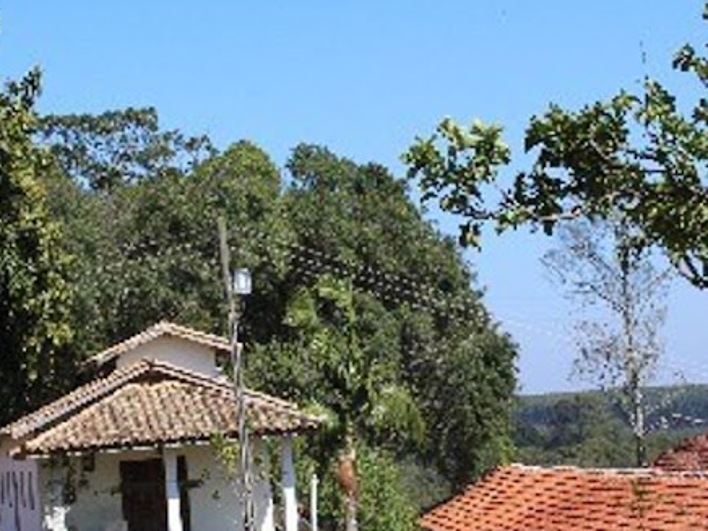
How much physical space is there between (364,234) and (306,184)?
4.52 m

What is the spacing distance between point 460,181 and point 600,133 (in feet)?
3.44

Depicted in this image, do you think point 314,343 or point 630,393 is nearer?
point 314,343

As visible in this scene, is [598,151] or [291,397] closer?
[598,151]

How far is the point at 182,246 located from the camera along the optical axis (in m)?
44.9

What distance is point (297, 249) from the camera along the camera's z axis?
4628 centimetres

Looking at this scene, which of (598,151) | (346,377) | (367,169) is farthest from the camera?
(367,169)

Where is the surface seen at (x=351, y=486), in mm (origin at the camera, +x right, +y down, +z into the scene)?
(-53, 4625, 35656)

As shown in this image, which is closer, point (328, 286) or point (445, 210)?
point (445, 210)

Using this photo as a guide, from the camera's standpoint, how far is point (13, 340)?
1068 inches

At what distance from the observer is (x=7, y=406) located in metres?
38.3

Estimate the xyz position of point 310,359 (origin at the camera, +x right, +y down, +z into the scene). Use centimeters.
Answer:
(-104, 228, 4127)

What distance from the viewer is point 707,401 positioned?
79.4 metres

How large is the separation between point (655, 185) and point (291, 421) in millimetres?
21982

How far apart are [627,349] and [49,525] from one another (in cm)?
2086

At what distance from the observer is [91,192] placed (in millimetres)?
50663

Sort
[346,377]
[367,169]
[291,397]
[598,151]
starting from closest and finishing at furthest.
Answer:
[598,151] → [346,377] → [291,397] → [367,169]

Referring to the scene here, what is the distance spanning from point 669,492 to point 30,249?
39.3 feet

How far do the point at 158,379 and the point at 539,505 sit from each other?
327 inches

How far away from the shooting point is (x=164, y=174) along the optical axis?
48.9m

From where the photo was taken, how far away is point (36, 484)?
34.3 m

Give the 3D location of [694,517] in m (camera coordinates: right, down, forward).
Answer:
(5.52, 4.09, 27.73)

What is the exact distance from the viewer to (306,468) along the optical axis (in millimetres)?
37958
